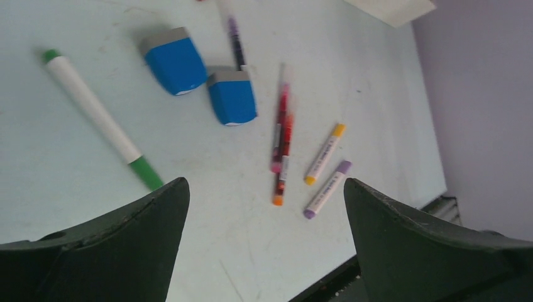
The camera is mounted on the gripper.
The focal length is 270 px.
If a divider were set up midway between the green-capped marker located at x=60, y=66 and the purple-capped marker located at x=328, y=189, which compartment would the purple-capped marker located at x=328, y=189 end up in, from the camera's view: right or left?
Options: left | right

right

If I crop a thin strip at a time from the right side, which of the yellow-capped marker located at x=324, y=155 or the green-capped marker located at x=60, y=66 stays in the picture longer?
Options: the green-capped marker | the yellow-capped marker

the green-capped marker

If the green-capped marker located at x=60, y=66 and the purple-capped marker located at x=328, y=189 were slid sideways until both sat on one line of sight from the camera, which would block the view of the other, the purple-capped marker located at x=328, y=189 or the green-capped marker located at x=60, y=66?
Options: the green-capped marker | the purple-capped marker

the green-capped marker

